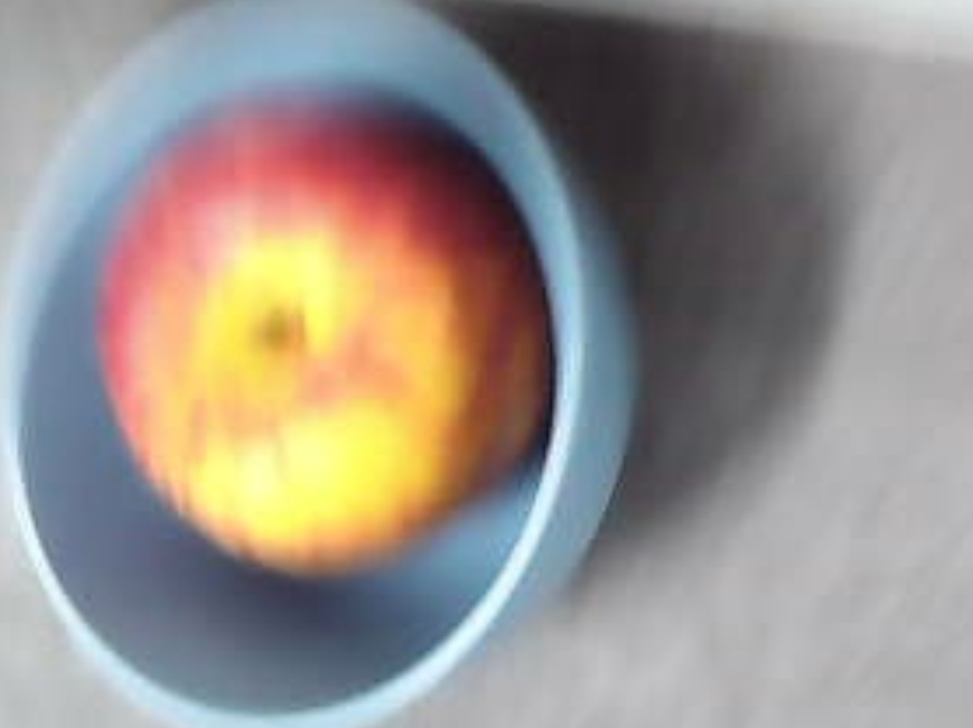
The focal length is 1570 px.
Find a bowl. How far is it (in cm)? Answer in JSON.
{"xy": [232, 652], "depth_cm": 28.8}
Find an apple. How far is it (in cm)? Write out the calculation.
Location: (320, 295)
Opposite edges: (216, 116), (424, 532)
Apparent span = √((424 - 216)² + (532 - 116)²) = 465 px
True span ≈ 7.9 cm
Depth = focal length × true span / apparent span = 1570 × 7.9 / 465 = 26.7 cm
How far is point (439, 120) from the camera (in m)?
0.257
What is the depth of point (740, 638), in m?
0.274
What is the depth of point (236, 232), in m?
0.254
